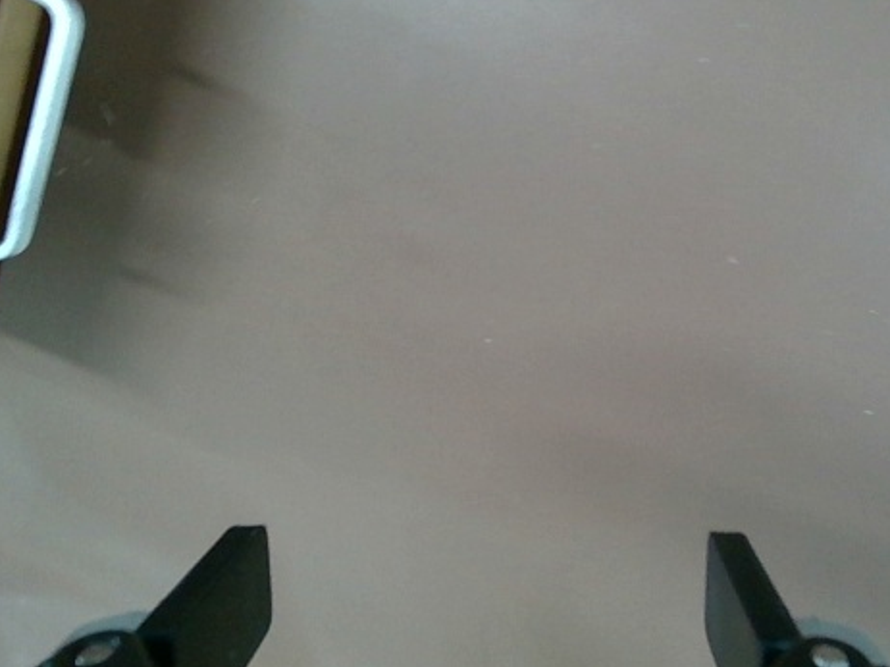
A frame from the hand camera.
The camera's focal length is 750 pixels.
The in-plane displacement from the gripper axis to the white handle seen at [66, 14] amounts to 25.7 centimetres to the left and 17.9 centimetres up.
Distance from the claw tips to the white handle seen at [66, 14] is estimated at 42.0 centimetres.
